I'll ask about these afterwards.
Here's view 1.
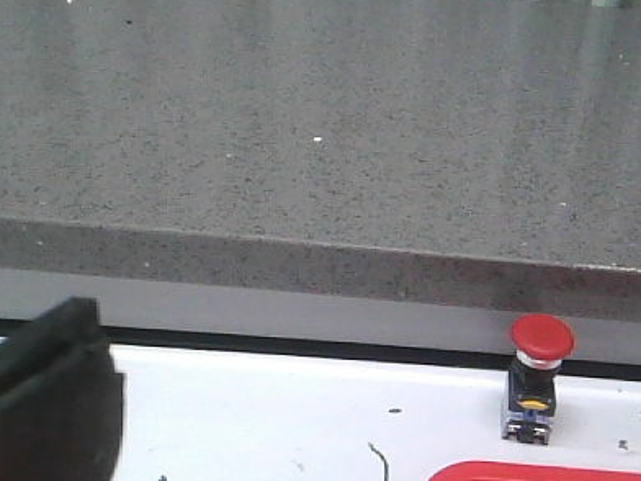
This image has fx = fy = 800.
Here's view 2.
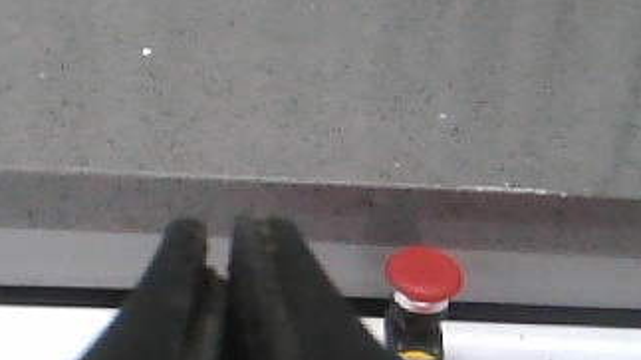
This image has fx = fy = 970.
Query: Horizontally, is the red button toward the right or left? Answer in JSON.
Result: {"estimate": "right"}
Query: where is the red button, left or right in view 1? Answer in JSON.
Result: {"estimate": "right"}
